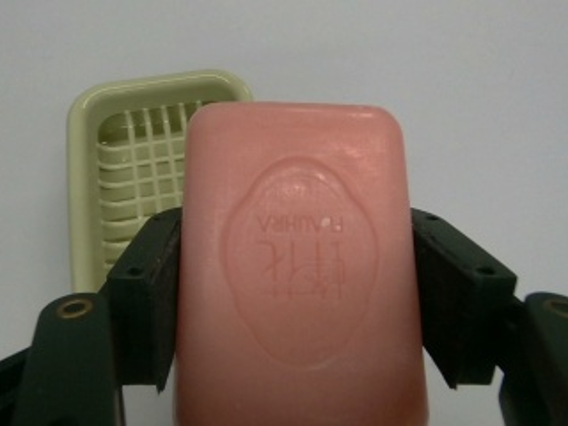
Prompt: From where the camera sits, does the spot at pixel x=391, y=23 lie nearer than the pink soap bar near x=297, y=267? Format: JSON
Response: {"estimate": false}

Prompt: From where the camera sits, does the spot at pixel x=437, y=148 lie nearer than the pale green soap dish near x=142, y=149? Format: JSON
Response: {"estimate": false}

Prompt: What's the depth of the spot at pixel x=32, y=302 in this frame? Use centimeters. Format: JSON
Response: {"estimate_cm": 16.2}

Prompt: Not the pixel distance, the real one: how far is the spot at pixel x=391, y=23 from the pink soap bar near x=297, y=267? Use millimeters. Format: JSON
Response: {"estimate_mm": 228}

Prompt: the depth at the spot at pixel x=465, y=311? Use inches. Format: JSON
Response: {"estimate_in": 2.9}

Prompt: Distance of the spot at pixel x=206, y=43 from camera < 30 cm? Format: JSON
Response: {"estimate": true}

